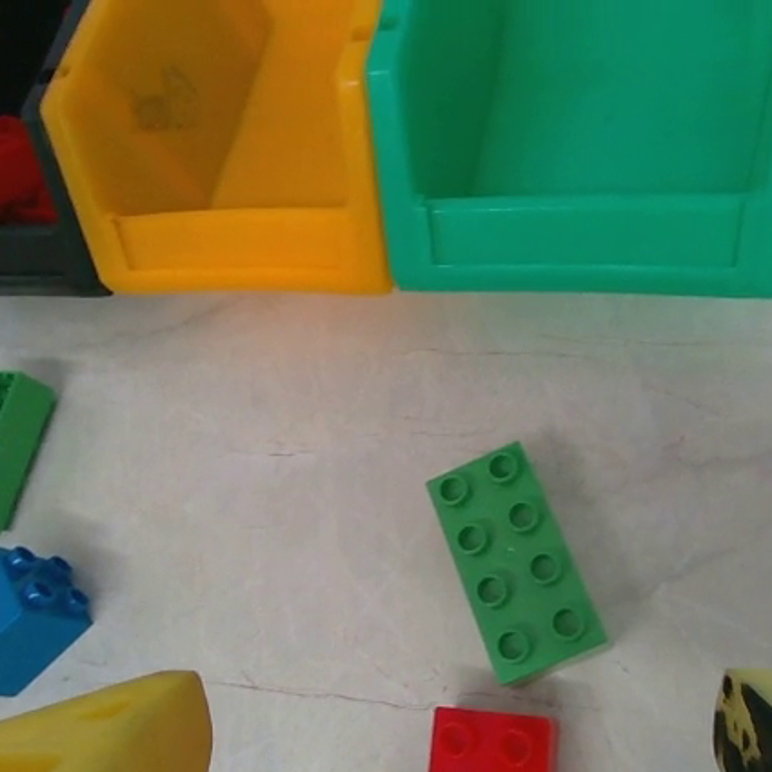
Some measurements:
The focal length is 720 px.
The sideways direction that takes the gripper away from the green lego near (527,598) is left.
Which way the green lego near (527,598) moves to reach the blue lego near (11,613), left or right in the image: left.
